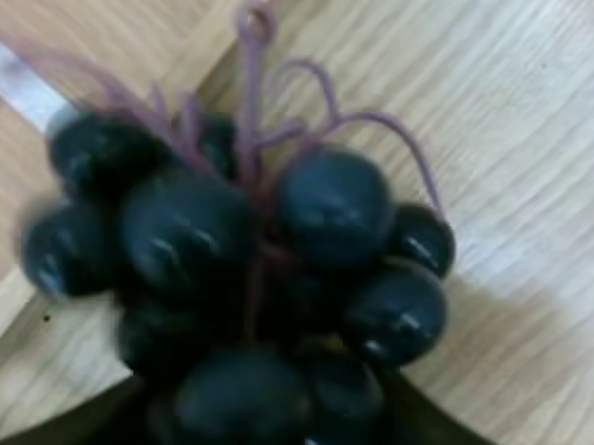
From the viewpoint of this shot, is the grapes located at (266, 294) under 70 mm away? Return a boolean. False
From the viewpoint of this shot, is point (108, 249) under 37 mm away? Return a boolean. False
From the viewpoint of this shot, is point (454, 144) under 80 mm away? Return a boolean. False
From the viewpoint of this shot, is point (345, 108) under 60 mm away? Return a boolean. False
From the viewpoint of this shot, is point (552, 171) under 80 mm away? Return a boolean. False
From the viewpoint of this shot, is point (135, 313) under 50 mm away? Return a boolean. False
